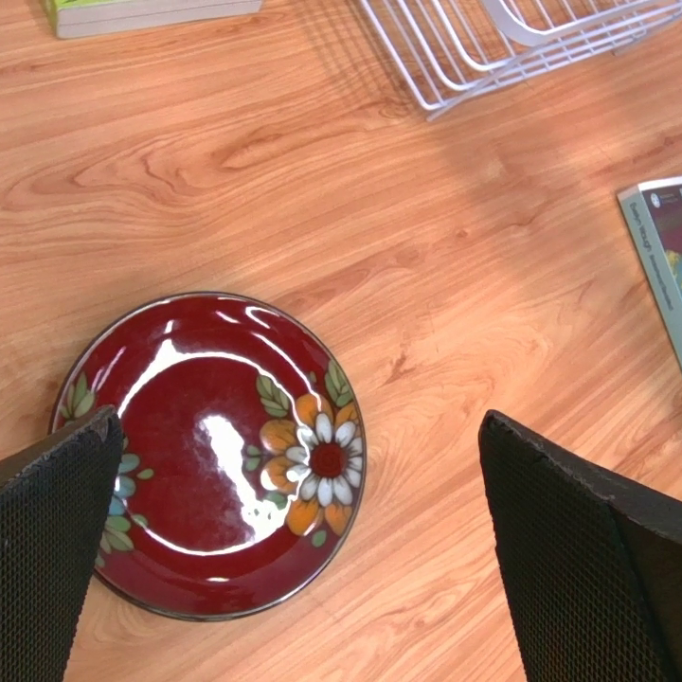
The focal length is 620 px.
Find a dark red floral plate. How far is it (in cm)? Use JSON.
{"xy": [219, 377], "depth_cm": 32.0}
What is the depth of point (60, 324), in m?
0.304
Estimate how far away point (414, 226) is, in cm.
40.4
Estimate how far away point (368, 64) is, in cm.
42.0
